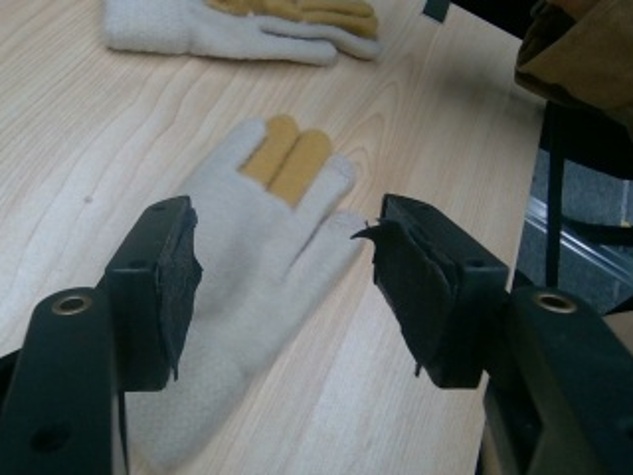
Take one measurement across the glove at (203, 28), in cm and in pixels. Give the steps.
Physical span ≈ 19.5 cm
Opposite edges: (106, 21), (376, 41)
Span in pixels = √((376 - 106)² + (41 - 21)²) = 271 px
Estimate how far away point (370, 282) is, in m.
0.236
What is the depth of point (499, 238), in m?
0.273
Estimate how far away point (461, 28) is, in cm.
37.5
